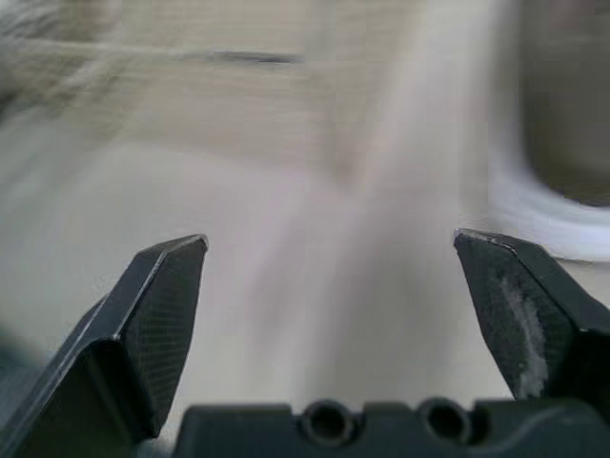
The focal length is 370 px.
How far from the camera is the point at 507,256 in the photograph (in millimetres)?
76

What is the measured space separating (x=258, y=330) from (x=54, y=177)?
262mm

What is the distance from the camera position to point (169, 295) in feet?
0.250

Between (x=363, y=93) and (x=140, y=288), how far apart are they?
0.816ft

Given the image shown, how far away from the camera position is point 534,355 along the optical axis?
6.8cm

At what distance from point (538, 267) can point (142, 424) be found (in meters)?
0.079

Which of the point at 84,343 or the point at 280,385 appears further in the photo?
the point at 280,385

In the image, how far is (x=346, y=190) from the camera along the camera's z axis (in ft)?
0.816

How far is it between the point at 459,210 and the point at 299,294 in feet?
0.353

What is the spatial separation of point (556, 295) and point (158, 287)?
73 mm

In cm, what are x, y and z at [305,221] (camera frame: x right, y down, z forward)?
(0.1, -0.5, 24.7)

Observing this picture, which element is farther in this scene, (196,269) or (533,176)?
(533,176)

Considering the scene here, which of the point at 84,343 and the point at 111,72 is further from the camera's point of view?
the point at 111,72

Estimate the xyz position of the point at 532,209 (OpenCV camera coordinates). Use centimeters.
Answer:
(12.8, -1.1, 20.6)

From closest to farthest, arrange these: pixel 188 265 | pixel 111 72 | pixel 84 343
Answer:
pixel 84 343 < pixel 188 265 < pixel 111 72

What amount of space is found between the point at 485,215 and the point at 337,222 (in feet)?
0.287

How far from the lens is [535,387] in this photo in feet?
0.222

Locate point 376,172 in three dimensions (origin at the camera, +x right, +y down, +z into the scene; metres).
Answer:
(0.048, -0.038, 0.248)

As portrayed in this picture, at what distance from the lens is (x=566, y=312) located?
61mm

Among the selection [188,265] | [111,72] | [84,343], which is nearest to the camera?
[84,343]

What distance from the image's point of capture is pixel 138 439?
6.6cm

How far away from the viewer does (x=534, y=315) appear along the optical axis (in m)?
0.068

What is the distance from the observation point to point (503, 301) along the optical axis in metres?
0.078
